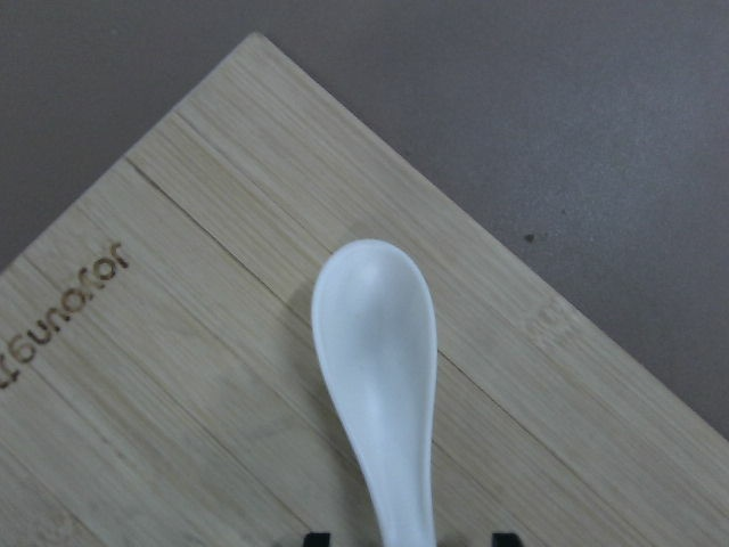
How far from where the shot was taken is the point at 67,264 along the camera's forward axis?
16.8cm

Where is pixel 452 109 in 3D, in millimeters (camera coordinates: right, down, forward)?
(33, -61, 198)

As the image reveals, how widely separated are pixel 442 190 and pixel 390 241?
34 millimetres

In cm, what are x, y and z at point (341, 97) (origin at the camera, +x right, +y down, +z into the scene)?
(-0.9, -6.5, 19.7)

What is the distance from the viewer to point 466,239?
17.6 cm

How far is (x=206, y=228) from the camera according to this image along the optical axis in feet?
0.565

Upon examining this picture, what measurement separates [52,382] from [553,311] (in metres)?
0.160

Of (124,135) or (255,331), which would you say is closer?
(255,331)

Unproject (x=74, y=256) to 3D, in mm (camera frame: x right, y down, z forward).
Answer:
(-93, -5, 168)

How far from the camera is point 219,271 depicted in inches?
6.71

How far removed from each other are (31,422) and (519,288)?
0.159m

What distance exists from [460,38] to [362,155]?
0.222 ft

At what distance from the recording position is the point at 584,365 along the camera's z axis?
17.2 cm

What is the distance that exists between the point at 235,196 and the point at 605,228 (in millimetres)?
134

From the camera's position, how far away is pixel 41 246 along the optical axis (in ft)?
0.552

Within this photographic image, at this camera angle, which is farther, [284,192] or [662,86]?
[662,86]

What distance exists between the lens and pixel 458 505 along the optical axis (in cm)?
16.3

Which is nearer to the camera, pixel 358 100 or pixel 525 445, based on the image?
pixel 525 445

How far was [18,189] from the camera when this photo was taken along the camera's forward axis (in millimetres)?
184

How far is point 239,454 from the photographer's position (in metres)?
0.163

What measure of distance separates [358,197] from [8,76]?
13.5 cm
